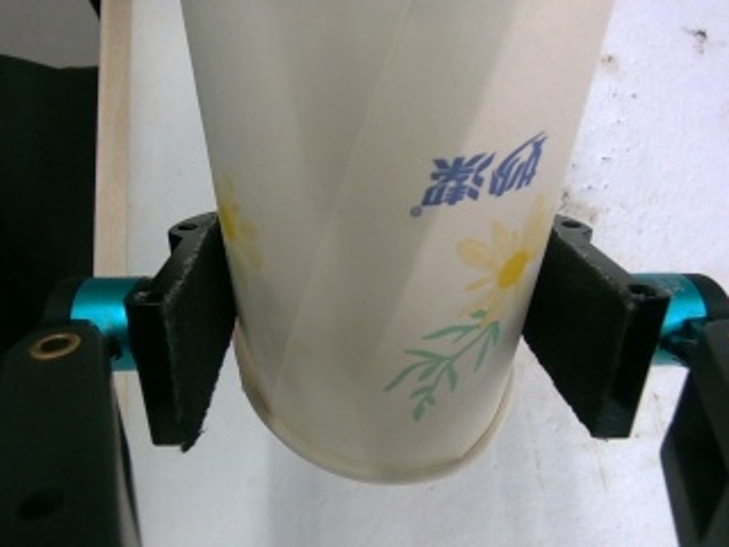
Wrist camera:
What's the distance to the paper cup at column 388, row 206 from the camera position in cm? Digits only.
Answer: 7
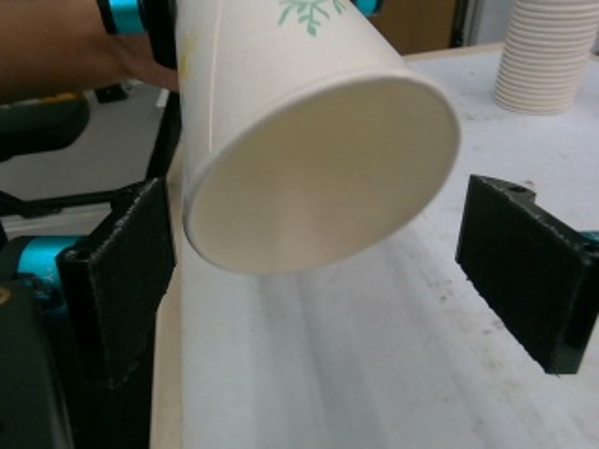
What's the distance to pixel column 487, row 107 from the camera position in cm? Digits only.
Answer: 42
